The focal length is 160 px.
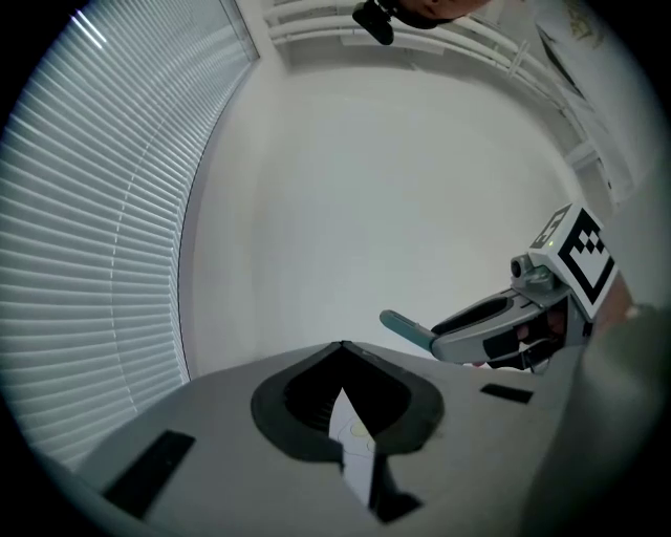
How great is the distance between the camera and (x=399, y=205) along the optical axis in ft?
1.779

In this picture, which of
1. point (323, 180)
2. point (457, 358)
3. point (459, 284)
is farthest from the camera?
point (323, 180)

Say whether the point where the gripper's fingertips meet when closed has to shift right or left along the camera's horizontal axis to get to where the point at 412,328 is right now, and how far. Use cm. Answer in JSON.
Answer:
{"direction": "right", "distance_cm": 7.1}

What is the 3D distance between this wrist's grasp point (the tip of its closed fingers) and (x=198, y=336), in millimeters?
431

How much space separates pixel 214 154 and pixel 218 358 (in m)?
0.626

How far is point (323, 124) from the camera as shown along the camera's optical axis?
620mm

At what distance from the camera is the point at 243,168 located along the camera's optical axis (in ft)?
1.705

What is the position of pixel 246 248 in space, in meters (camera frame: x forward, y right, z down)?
(0.554, -0.341, -0.074)

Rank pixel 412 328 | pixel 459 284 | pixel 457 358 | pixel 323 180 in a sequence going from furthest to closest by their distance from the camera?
1. pixel 323 180
2. pixel 459 284
3. pixel 412 328
4. pixel 457 358

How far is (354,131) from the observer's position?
59.8 centimetres

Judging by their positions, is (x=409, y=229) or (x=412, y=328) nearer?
(x=412, y=328)

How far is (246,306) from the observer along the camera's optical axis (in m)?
0.523

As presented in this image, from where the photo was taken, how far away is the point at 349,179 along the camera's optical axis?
1.875ft

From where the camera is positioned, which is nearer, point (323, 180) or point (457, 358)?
point (457, 358)

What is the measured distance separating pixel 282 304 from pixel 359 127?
2.799 ft

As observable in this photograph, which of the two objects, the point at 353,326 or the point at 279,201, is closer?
the point at 353,326

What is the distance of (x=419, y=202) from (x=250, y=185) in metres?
0.685

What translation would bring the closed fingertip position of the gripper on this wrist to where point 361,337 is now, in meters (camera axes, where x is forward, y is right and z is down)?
(0.395, 0.075, 0.183)

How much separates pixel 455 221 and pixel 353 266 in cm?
43.7

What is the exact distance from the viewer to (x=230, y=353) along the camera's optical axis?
1.324 ft

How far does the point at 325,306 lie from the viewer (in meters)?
0.530

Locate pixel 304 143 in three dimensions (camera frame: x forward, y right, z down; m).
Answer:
(0.616, -0.148, -0.576)

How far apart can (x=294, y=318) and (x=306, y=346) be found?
0.111m

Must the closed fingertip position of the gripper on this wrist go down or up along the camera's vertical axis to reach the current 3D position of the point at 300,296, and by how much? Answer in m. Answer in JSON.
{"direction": "down", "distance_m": 0.049}

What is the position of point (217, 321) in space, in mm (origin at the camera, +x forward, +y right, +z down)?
(383, -346, 158)

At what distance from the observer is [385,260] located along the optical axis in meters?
0.527

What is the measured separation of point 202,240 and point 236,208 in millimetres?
198
